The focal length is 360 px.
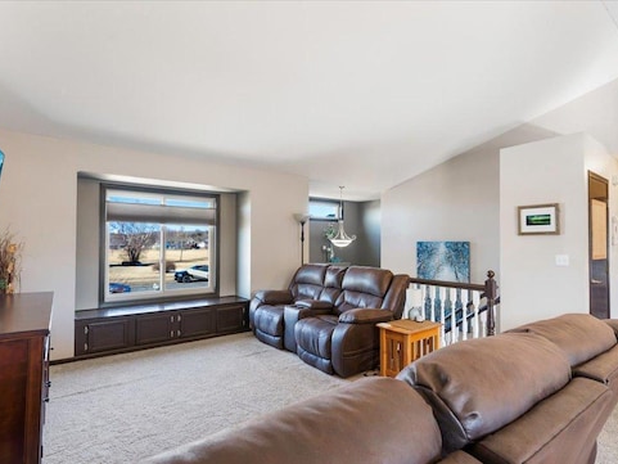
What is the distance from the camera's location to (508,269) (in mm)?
4741

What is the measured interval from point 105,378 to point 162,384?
0.64m

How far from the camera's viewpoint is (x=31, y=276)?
399 centimetres

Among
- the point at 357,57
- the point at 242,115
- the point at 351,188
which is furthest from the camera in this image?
the point at 351,188

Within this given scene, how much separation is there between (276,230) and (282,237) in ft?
0.46

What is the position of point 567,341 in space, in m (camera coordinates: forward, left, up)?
(1.29, -0.93, -0.39)

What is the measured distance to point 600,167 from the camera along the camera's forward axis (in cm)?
453

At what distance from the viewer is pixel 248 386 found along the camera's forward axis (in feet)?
11.3

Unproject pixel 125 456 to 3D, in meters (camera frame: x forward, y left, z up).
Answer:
(2.35, 1.17, -1.43)

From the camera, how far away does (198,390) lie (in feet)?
11.0

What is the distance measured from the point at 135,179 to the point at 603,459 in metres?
5.32

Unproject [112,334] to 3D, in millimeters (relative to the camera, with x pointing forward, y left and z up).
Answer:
(4395, 2334, -1222)

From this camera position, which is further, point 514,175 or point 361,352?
point 514,175

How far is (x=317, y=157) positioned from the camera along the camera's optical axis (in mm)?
5529

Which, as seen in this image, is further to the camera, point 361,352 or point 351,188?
point 351,188

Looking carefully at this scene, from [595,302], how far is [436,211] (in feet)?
10.2

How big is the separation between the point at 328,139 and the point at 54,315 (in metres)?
3.87

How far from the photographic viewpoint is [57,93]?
3347 mm

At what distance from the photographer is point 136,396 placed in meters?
3.25

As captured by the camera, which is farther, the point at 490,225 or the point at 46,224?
the point at 490,225

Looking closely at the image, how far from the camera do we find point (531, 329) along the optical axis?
1.35 meters

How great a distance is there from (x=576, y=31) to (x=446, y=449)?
417 cm

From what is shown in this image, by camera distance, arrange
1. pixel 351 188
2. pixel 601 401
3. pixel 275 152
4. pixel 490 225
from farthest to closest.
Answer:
pixel 351 188 > pixel 490 225 > pixel 275 152 > pixel 601 401
